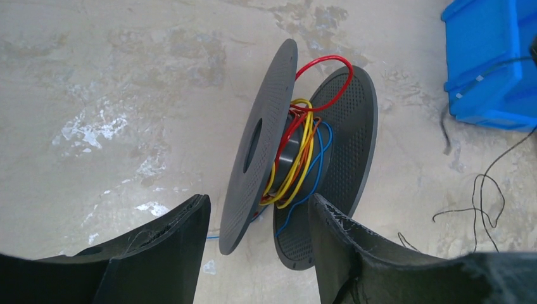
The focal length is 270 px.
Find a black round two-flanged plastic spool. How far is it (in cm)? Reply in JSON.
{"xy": [265, 125], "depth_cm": 19.3}
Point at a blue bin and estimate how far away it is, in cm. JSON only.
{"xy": [491, 25], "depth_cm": 40.1}
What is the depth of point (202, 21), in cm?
36.9
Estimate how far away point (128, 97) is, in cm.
32.9
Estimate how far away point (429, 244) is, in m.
0.412
